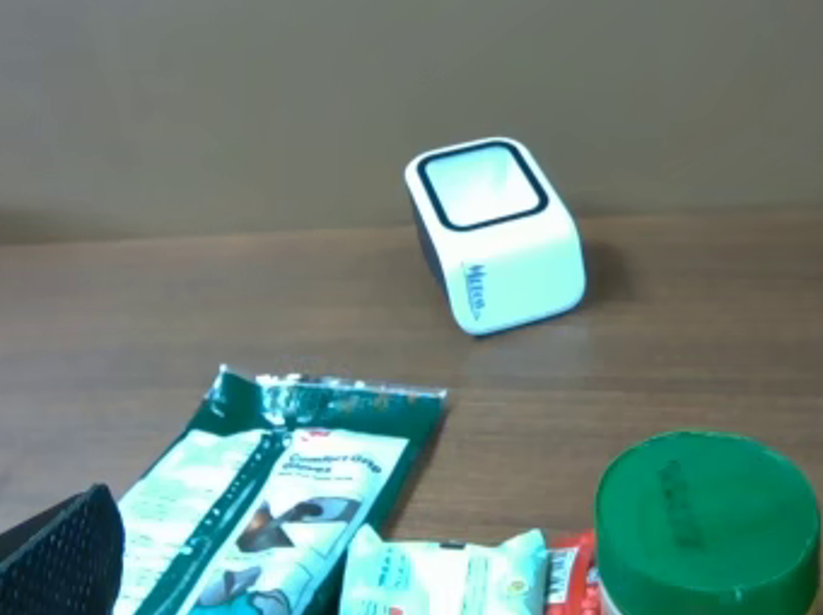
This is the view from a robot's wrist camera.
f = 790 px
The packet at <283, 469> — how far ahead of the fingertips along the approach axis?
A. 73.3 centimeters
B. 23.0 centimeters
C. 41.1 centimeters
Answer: B. 23.0 centimeters
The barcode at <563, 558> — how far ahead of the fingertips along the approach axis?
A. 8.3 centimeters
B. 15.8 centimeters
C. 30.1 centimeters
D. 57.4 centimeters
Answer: B. 15.8 centimeters
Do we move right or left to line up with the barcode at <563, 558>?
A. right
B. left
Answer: A. right
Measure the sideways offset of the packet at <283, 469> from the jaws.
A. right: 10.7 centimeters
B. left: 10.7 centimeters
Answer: B. left: 10.7 centimeters
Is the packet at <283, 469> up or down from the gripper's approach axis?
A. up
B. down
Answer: B. down
